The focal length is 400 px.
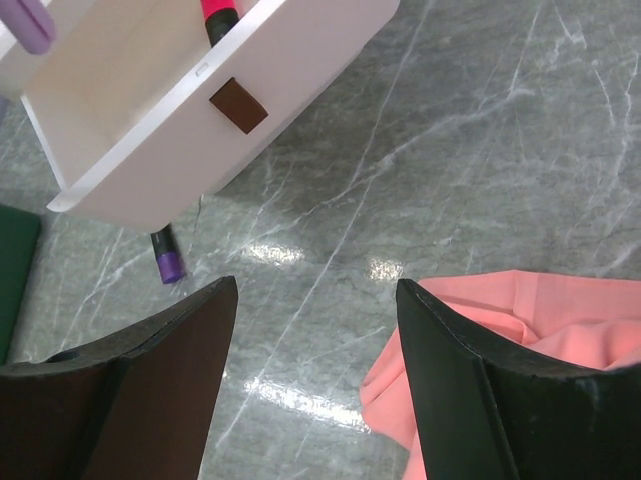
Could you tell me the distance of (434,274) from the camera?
370 mm

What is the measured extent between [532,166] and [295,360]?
29.5cm

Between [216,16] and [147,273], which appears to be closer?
[216,16]

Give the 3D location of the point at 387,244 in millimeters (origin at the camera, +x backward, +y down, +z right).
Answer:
(-393, 7, 59)

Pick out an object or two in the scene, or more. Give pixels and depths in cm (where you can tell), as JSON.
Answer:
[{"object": "salmon-pink cloth", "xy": [521, 320], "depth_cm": 32.4}, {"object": "red-and-black marker", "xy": [218, 12]}, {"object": "purple highlighter", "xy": [167, 258], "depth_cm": 47.7}]

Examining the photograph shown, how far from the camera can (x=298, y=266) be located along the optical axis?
0.425 meters

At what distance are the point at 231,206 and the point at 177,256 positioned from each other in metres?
0.093

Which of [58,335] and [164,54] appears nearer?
[164,54]

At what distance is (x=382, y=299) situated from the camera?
38.4 cm

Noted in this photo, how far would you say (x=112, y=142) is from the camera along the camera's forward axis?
1.086ft

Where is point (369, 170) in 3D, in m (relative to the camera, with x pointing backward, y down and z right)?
(-0.417, -0.071, 0.043)

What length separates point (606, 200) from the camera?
1.079ft

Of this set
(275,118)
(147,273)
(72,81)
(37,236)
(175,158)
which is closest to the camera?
(175,158)

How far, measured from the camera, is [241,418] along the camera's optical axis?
1.360ft

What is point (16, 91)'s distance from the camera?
280 mm

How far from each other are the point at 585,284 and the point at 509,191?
10.1 centimetres

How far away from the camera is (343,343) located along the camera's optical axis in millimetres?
389

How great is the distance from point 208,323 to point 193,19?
0.300m
